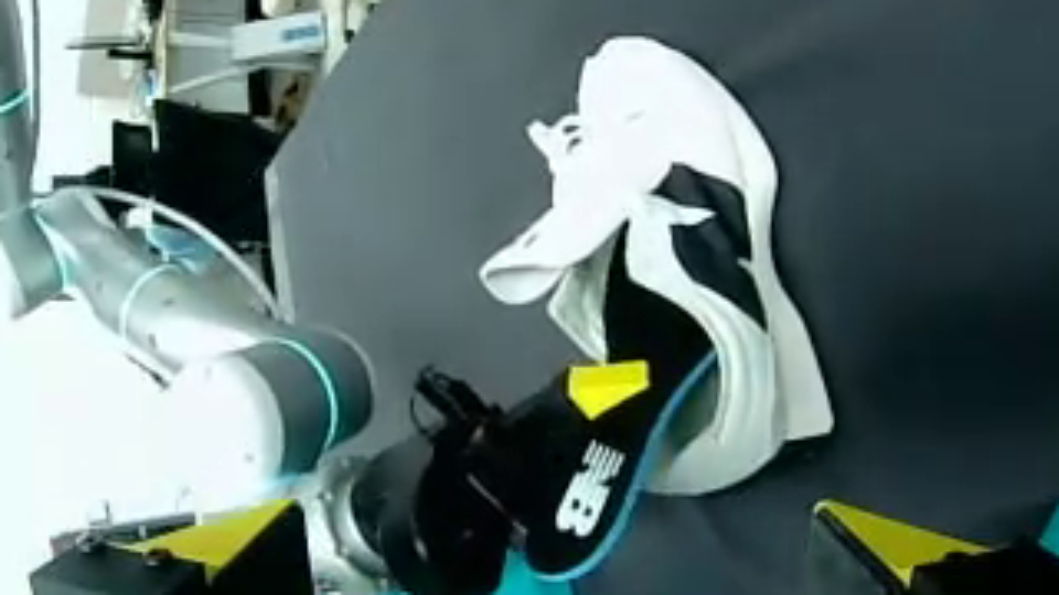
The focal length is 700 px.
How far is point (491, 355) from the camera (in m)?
0.64
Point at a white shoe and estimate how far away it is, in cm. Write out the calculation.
Position in the image: (656, 160)
Edges: (557, 127), (809, 434)
Size in pixels = √((809 - 557)² + (434 - 127)²) = 397 px
Physical size ≈ 23.7 cm
Distance = focal length · physical size / size in pixels = 700 · 23.7 / 397 = 41.8 cm
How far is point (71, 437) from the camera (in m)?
2.40
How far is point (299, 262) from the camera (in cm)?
105.9
